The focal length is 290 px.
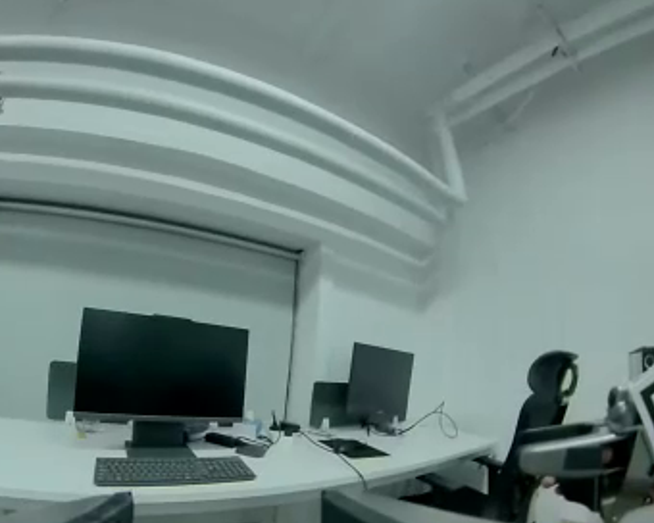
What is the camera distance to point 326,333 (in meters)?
1.62

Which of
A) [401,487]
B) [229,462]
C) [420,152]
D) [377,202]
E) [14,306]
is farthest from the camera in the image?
[420,152]

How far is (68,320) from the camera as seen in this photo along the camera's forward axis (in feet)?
3.29

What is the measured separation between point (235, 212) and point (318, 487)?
51.52 inches

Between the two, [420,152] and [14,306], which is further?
[420,152]

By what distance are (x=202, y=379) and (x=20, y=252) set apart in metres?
1.19

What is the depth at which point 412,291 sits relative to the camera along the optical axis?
2298 mm

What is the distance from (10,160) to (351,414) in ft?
6.89

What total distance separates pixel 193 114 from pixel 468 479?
2.41m

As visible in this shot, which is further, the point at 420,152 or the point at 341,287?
the point at 420,152

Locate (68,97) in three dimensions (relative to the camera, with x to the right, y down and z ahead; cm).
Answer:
(-92.1, -74.6, 85.3)

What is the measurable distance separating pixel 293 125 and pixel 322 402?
61.92 inches

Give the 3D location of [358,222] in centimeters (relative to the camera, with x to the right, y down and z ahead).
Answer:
(20.4, -25.2, 199.1)

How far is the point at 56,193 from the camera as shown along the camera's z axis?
1.05 metres

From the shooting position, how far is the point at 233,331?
921 mm

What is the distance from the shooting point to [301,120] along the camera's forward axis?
124.7 cm

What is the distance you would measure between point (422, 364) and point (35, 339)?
2461 mm

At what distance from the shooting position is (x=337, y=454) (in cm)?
95.3

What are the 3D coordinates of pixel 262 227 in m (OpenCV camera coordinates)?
(-0.342, -0.192, 1.617)

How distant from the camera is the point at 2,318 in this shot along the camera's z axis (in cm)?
80.2

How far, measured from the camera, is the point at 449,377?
197.4cm

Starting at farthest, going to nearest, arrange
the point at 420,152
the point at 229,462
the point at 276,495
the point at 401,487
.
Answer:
the point at 420,152
the point at 401,487
the point at 229,462
the point at 276,495

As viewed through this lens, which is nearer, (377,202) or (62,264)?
(62,264)
